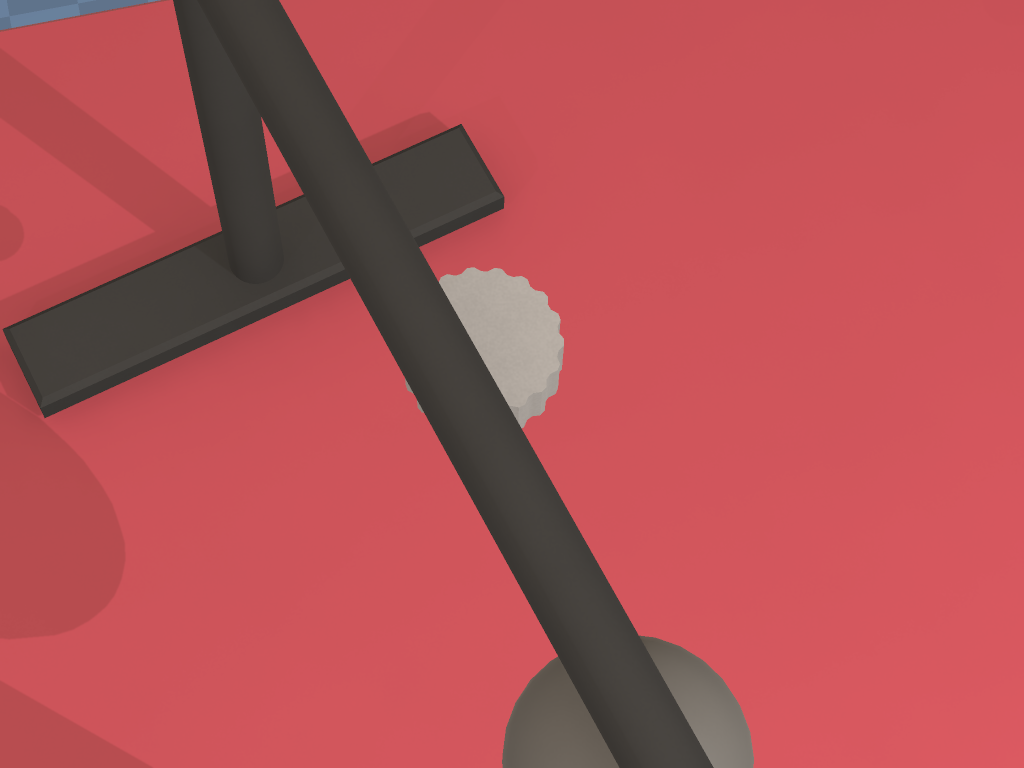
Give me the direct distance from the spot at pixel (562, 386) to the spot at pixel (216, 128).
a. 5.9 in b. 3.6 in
a. 5.9 in

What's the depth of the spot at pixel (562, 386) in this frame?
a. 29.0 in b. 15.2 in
a. 29.0 in

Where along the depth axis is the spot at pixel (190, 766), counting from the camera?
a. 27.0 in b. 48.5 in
a. 27.0 in

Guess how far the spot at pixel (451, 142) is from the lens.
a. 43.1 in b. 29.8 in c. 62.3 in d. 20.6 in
b. 29.8 in

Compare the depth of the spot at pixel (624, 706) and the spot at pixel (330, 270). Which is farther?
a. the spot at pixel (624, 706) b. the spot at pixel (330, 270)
b. the spot at pixel (330, 270)

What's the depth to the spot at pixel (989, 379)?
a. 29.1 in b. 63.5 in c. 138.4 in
a. 29.1 in

